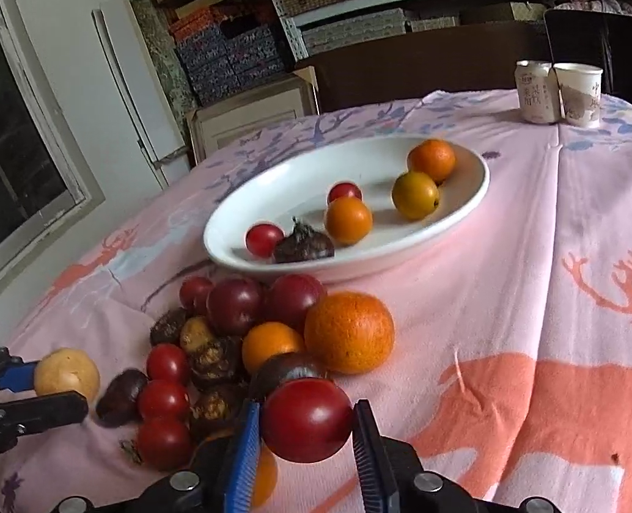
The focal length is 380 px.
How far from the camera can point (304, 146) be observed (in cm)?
62.4

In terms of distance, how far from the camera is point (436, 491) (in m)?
0.068

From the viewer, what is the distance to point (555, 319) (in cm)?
17.5

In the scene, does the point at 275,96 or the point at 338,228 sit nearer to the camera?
the point at 338,228

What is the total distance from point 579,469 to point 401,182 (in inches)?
9.30

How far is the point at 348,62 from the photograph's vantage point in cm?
127.8

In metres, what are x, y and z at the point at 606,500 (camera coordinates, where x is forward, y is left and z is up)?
(0.086, -0.112, -0.084)

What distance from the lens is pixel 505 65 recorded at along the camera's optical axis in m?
1.017

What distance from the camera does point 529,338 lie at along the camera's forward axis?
17.0 cm

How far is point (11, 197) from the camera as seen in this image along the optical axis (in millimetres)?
1239

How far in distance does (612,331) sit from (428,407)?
0.370ft

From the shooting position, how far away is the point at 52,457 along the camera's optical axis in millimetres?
179

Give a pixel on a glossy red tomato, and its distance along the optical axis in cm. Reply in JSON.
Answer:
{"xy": [308, 419], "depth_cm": 10.9}

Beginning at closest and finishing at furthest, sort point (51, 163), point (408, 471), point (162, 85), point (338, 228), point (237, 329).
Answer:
point (408, 471) → point (237, 329) → point (338, 228) → point (51, 163) → point (162, 85)

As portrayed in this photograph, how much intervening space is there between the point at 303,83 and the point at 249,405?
141.9 centimetres

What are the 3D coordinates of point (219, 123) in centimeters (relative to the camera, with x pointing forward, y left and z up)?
(156.4, 41.9, 60.0)

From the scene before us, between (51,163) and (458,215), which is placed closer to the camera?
(458,215)

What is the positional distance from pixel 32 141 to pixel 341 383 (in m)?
1.613
